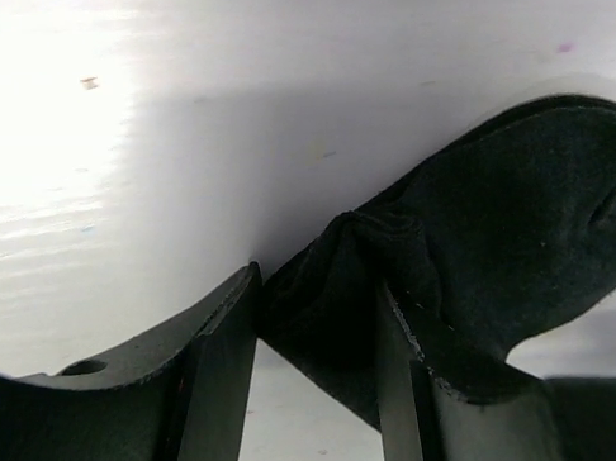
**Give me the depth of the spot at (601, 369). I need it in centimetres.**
21.0cm

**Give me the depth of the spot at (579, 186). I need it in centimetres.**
14.7cm

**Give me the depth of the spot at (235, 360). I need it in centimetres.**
11.7cm

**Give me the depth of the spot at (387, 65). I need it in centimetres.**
12.5cm

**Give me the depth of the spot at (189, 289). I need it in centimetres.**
15.2cm

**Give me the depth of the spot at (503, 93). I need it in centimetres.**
13.5cm

